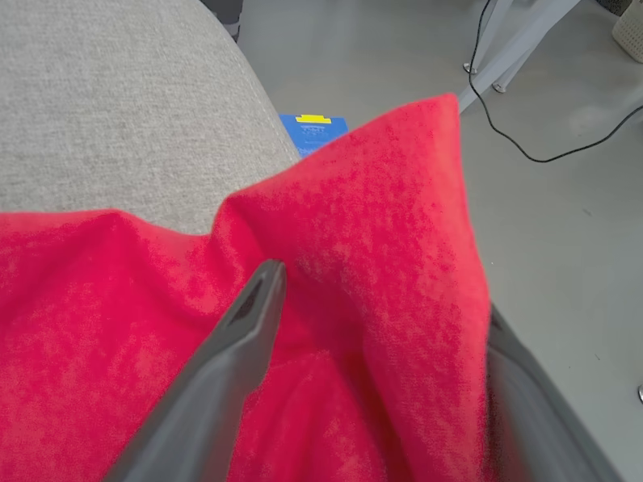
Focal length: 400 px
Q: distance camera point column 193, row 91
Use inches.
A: Close to 9.1 inches.
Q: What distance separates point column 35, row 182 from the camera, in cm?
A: Estimated at 16.4 centimetres.
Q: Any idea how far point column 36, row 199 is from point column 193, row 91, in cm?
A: I get 10.6 centimetres.
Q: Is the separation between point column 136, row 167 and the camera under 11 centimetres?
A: No.
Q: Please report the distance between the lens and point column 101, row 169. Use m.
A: 0.179 metres from the camera.
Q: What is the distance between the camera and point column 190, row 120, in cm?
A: About 21.6 centimetres from the camera.
